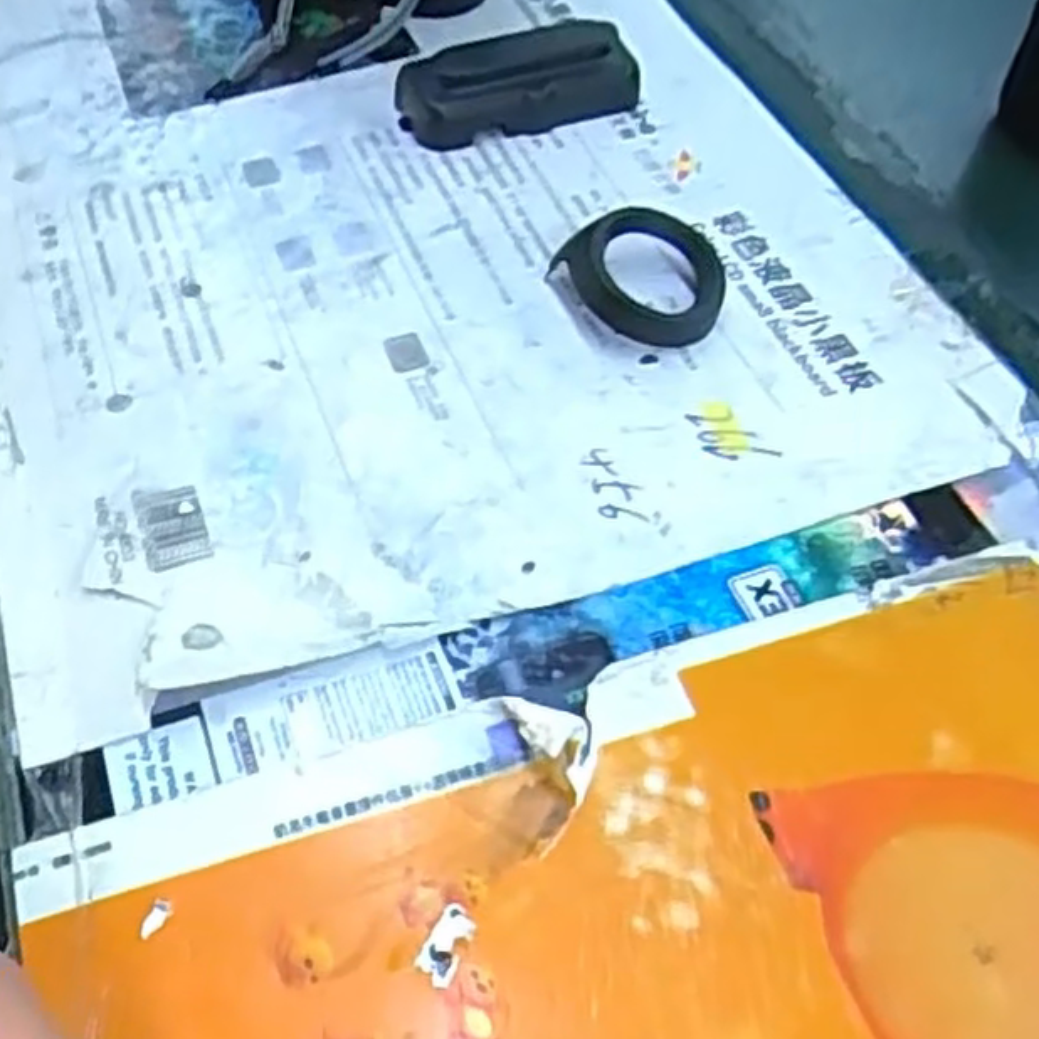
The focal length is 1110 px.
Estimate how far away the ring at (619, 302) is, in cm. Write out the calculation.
Edges: (589, 222), (707, 335)
Real span ≈ 6.3 cm
Apparent span = √((707 − 589)² + (335 − 222)²) = 163 px
Depth = focal length × real span ÷ apparent span = 1110 × 6.3 ÷ 163 = 42.9 cm
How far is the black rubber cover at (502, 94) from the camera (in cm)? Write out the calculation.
Edges: (398, 112), (635, 58)
Real span ≈ 11.0 cm
Apparent span = √((635 − 398)² + (112 − 58)²) = 243 px
Depth = focal length × real span ÷ apparent span = 1110 × 11.0 ÷ 243 = 50.2 cm
